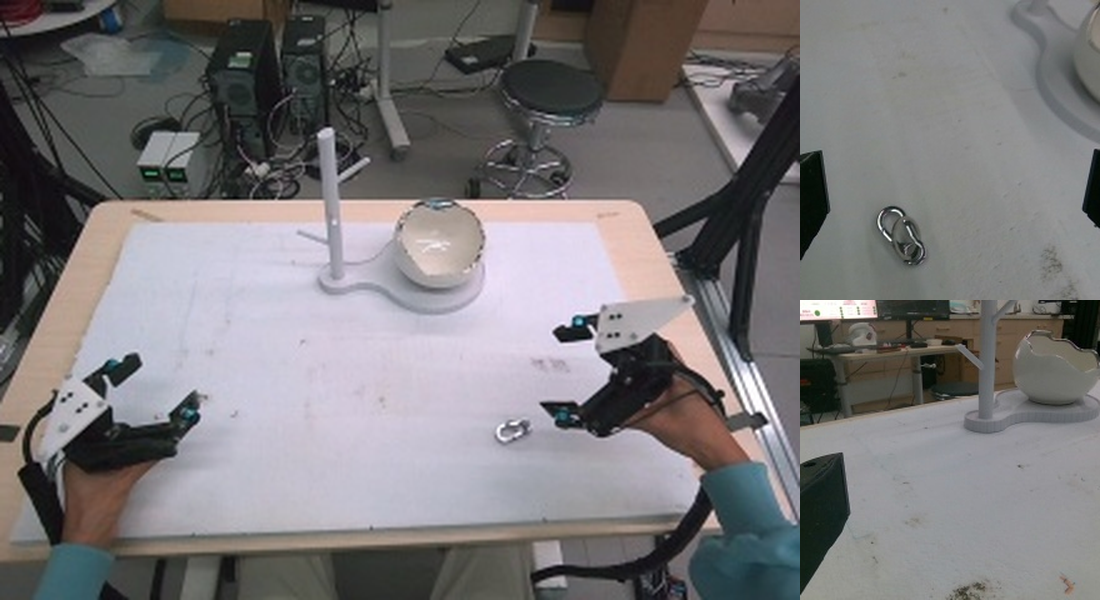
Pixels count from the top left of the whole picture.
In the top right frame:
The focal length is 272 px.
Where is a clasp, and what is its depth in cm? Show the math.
Location: (901, 235)
Edges: (882, 208), (923, 259)
Size in the image = √((923 − 882)² + (259 − 208)²) = 65 px
Real size ≈ 4.9 cm
Distance = focal length × real size ÷ size in the image = 272 × 4.9 ÷ 65 = 20.5 cm
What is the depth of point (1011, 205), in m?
0.228
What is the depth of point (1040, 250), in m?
0.210
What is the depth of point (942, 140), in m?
0.257
